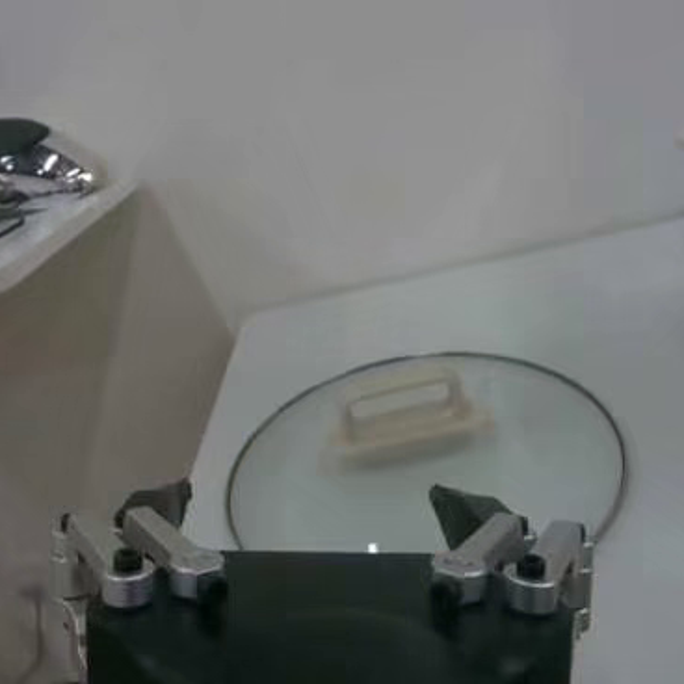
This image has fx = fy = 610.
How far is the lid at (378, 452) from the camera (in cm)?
45.3
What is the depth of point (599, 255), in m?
0.652
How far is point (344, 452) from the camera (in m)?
0.434
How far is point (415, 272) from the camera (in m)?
0.748
